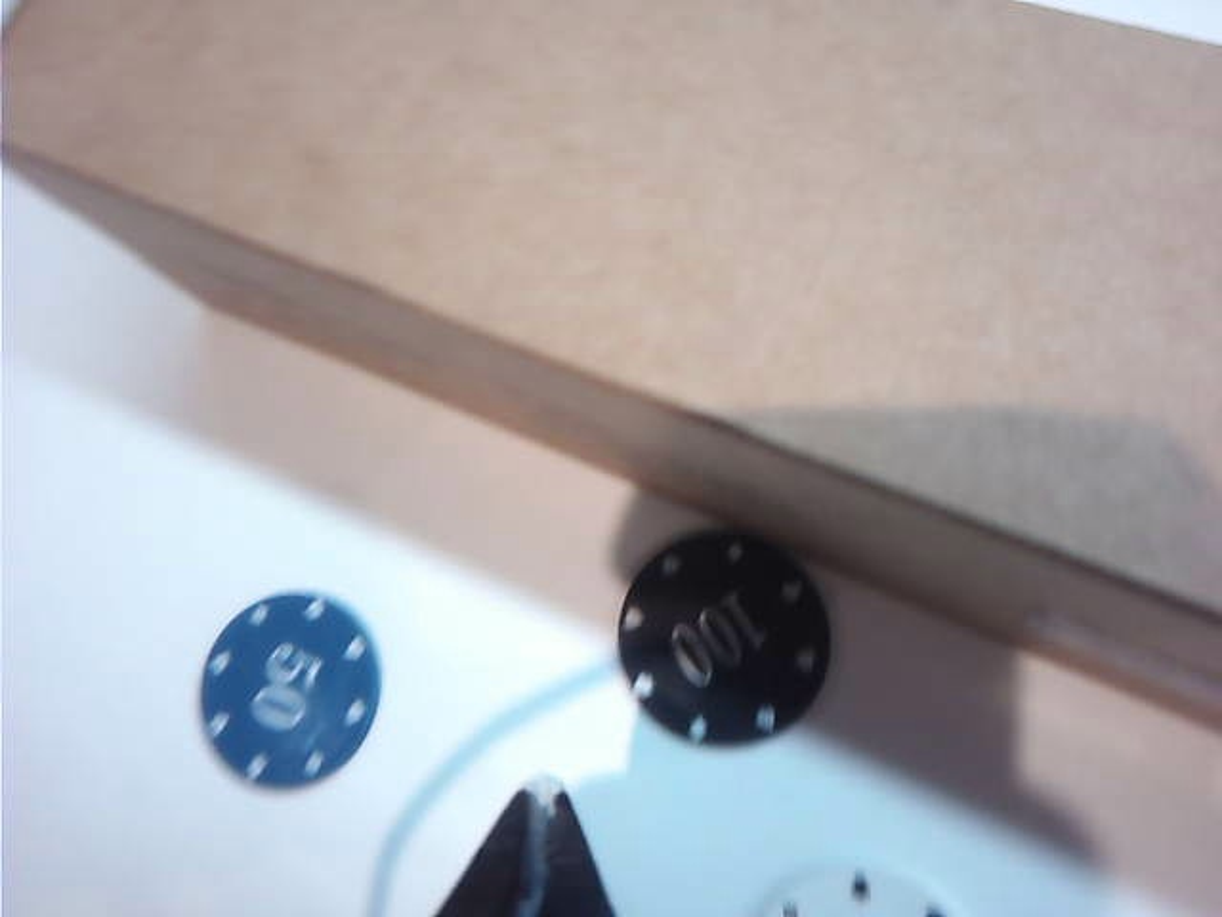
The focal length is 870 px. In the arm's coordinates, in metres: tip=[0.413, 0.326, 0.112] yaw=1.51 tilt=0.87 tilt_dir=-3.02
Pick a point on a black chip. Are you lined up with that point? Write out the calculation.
Black chip: at (722, 619)
Going straight down, the gripper lands at: (653, 768)
Gap right in the picture: about 0.013 m
Gap up in the picture: about 0.027 m
Picture right, in the arm's axes = (cos(yaw), sin(yaw)) = (cos(1.51), sin(1.51)) = (0.061, 0.998)
Picture up, in the arm's axes = (-sin(yaw), cos(yaw)) = (-0.998, 0.061)
Move = gap right * picture right + gap up * picture up = 0.013 * (0.061, 0.998) + 0.027 * (-0.998, 0.061) = (-0.026, 0.015) m
New position = tip + move = (0.413, 0.326) + (-0.026, 0.015) = (0.387, 0.341) m
Length of the move = sqrt((-0.026)^2 + 0.015^2) = 0.030 m
Lined up (within 0.02 m)? 0.030 >= 0.02, so no
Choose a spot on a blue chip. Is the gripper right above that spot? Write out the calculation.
Blue chip: at (291, 688)
Going straight down, the gripper lands at: (653, 768)
Gap right in the picture: about -0.074 m
Gap up in the picture: about 0.014 m
Picture right, in the arm's axes = (cos(yaw), sin(yaw)) = (cos(1.51), sin(1.51)) = (0.061, 0.998)
Picture up, in the arm's axes = (-sin(yaw), cos(yaw)) = (-0.998, 0.061)
Move = gap right * picture right + gap up * picture up = -0.074 * (0.061, 0.998) + 0.014 * (-0.998, 0.061) = (-0.018, -0.073) m
New position = tip + move = (0.413, 0.326) + (-0.018, -0.073) = (0.395, 0.253) m
Length of the move = sqrt((-0.018)^2 + (-0.073)^2) = 0.075 m
Lined up (within 0.02 m)? 0.075 >= 0.02, so no
